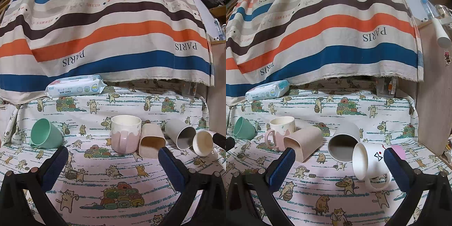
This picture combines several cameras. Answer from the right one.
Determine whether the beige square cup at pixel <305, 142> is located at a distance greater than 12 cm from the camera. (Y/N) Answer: Y
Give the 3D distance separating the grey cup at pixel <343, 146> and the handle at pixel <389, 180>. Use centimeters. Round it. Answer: 16
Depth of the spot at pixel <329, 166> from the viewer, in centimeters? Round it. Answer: 24
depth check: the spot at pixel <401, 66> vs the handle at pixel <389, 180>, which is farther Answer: spot at pixel <401, 66>
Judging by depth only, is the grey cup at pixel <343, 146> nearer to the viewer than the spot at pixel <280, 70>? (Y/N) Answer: Y
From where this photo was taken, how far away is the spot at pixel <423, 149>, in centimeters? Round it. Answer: 27
